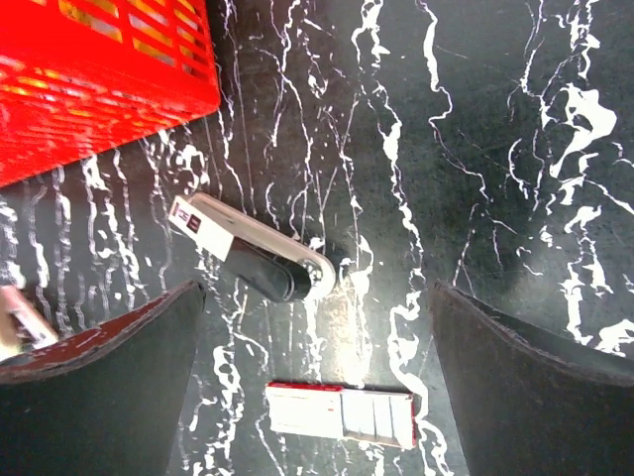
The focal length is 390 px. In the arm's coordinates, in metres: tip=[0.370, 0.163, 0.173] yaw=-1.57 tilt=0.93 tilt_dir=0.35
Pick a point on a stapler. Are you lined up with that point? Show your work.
Stapler: at (282, 268)
Going straight down, the gripper lands at: (406, 264)
Offset right in the picture ≈ -0.071 m
Offset up in the picture ≈ 0.000 m
Picture right, in the arm's axes = (cos(yaw), sin(yaw)) = (cos(-1.57), sin(-1.57)) = (0.001, -1.000)
Picture up, in the arm's axes = (-sin(yaw), cos(yaw)) = (1.000, 0.001)
Move = offset right × picture right + offset up × picture up = -0.071 × (0.001, -1.000) + 0.000 × (1.000, 0.001) = (0.000, 0.071) m
Goal = tip + move = (0.370, 0.163) + (0.000, 0.071) = (0.370, 0.234) m
Length of the move = √(0.000² + 0.071²) = 0.071 m
Lined up (within 0.02 m)? 0.071 ≥ 0.02, so no
